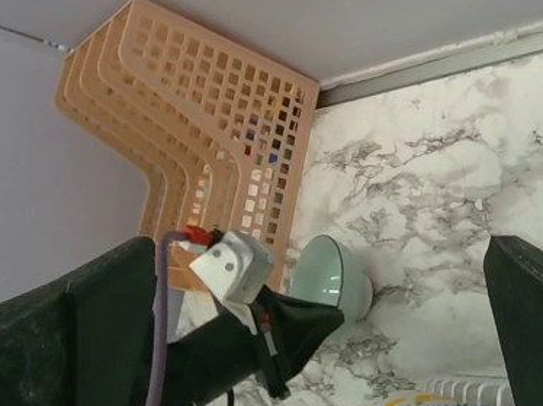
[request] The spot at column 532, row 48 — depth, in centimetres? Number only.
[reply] 51.0
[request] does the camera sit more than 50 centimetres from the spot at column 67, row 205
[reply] yep
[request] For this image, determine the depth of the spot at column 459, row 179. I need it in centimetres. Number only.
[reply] 54.7
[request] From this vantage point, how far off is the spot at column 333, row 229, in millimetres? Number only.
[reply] 697
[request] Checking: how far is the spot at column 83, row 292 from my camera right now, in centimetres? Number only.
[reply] 11.3
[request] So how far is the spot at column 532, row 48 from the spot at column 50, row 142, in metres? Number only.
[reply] 0.731
